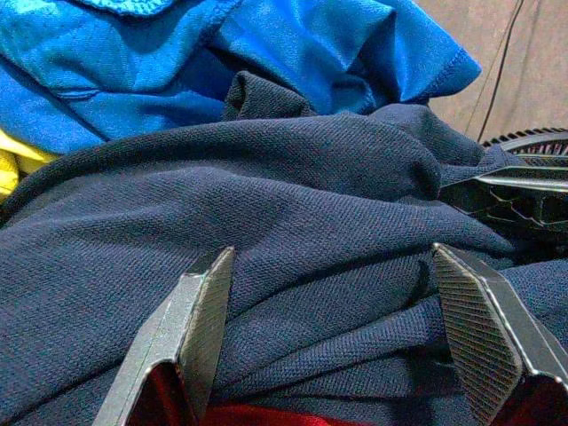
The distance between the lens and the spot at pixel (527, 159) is 14 cm.
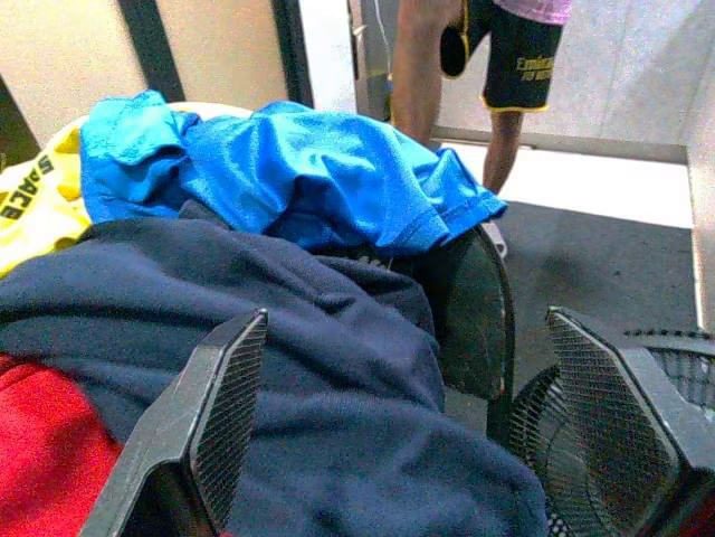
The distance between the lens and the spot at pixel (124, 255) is 25 cm.
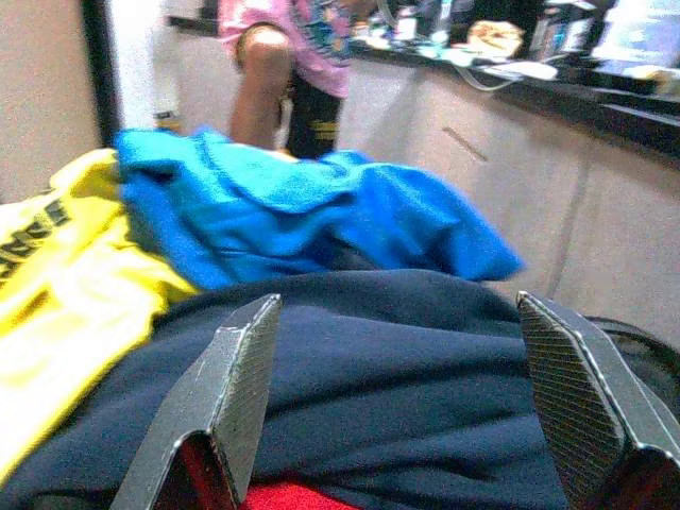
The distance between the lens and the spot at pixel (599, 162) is 81 cm.
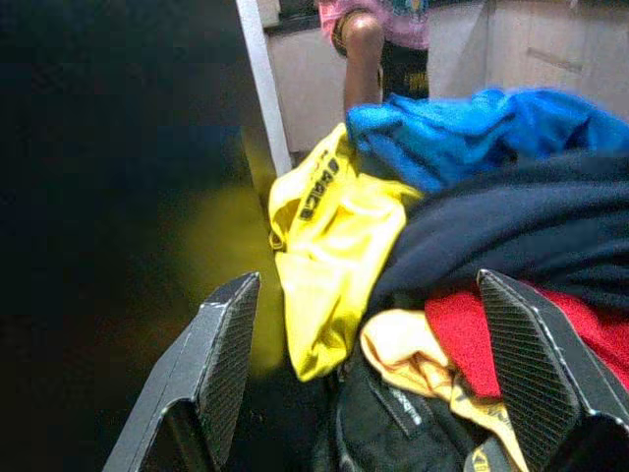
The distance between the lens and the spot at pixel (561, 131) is 37 cm.
